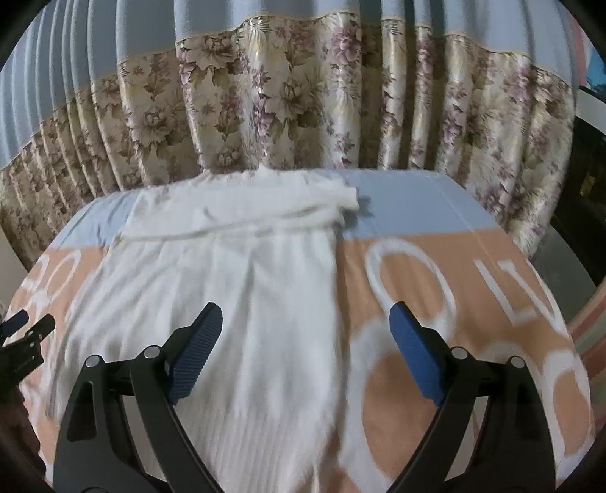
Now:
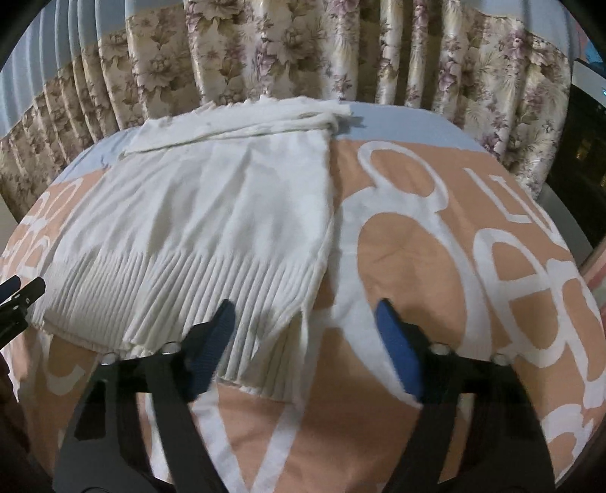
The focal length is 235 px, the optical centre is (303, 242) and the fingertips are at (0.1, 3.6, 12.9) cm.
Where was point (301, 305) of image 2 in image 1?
[313, 464]
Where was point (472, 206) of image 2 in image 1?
[479, 319]
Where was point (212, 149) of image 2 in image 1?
[212, 253]
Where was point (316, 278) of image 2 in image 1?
[326, 442]
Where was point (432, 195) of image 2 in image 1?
[440, 316]
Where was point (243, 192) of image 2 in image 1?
[250, 327]
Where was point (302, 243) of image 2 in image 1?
[313, 403]
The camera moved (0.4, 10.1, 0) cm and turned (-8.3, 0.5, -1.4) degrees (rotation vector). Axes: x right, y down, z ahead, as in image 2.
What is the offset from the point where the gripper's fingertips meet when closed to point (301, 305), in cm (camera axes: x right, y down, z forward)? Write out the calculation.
Same point in image 1: (313, 464)
Lens distortion: too large to triangulate
Estimated depth ≈ 13.6 cm
Right of the camera = (x - centre x) · depth / focal length = (301 - 303) · 13.6 / 235 = -0.1 cm
Down from the camera = (y - centre y) · depth / focal length = (305 - 242) · 13.6 / 235 = 3.6 cm
Offset = (right, down, depth) - fingertips = (-0.1, 3.6, 13.6) - (0.1, 3.6, 12.9) = (-0.2, 0.0, 0.7) cm
Between the fingers? maybe
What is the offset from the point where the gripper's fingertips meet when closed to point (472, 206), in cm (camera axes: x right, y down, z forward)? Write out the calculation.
Same point in image 1: (479, 319)
Lens distortion: too large to triangulate
Estimated depth ≈ 20.9 cm
Right of the camera ≈ 18.9 cm
Down from the camera ≈ -4.1 cm
Offset = (right, down, depth) - fingertips = (18.9, -4.1, 20.9) - (0.1, 3.6, 12.9) = (18.8, -7.7, 8.0) cm
Between the fingers? no
